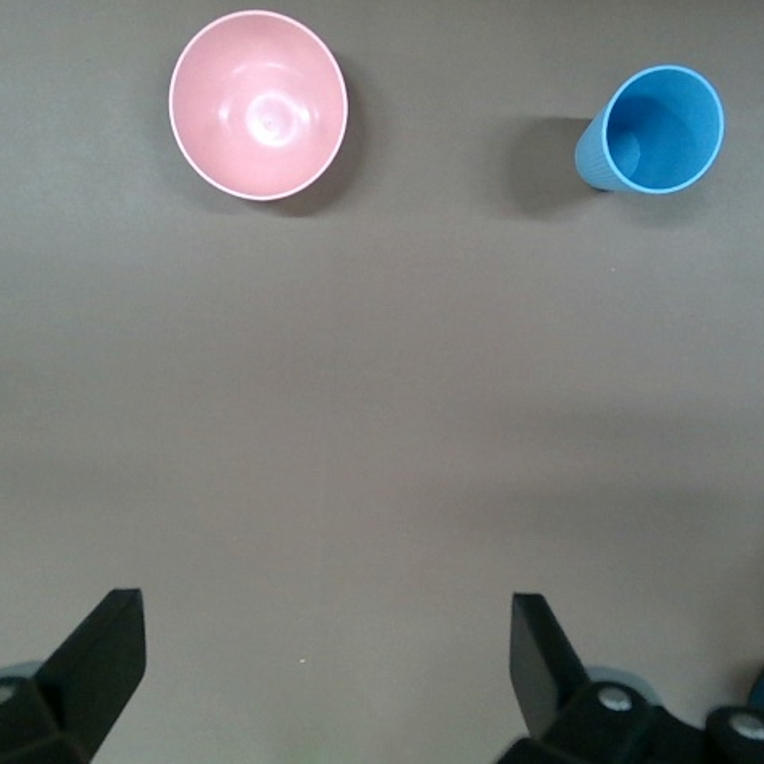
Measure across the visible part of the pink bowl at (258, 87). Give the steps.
Actual size ≈ 13.5 cm
Edges: (170, 104), (347, 104)
Size in the image = 347 − 170 = 177 px
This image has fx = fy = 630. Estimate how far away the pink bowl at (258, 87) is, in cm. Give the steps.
Depth = focal length × actual size / size in the image = 630 × 13.5 / 177 = 48.1 cm
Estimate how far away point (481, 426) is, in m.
0.567
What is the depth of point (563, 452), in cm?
57.0
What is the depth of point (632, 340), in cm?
55.1
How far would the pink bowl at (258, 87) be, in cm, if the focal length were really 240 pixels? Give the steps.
Depth = focal length × actual size / size in the image = 240 × 13.5 / 177 = 18.3 cm
